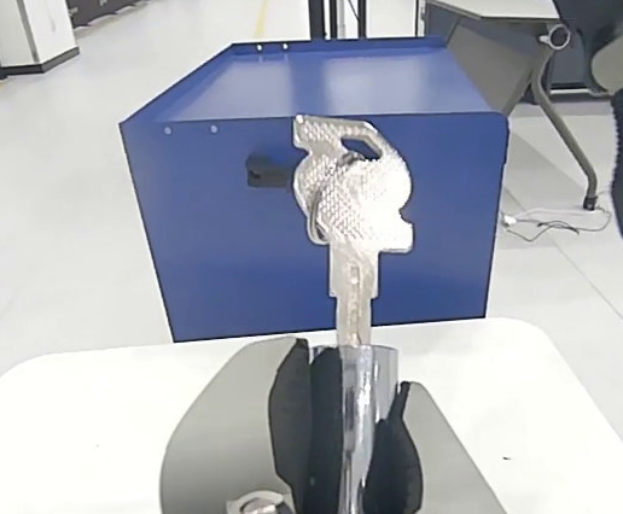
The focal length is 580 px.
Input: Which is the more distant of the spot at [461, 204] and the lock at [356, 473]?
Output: the spot at [461, 204]
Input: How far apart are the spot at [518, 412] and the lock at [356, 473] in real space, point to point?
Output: approx. 45.2 cm
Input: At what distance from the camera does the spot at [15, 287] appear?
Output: approx. 215.0 cm
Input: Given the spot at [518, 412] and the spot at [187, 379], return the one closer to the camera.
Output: the spot at [518, 412]
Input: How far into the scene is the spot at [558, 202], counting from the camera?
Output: approx. 262.4 cm
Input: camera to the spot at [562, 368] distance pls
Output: approx. 56.2 cm
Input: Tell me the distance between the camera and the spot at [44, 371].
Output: approx. 62.3 cm
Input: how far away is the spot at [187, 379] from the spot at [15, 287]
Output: approx. 181.6 cm
